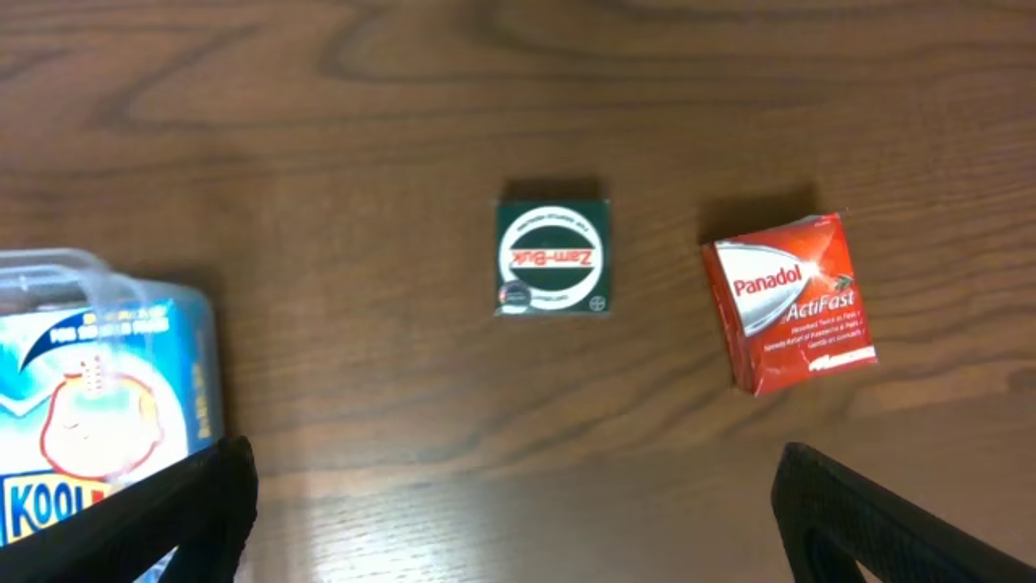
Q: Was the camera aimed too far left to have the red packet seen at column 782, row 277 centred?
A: Yes
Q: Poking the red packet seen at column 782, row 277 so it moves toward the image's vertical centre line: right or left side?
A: Right
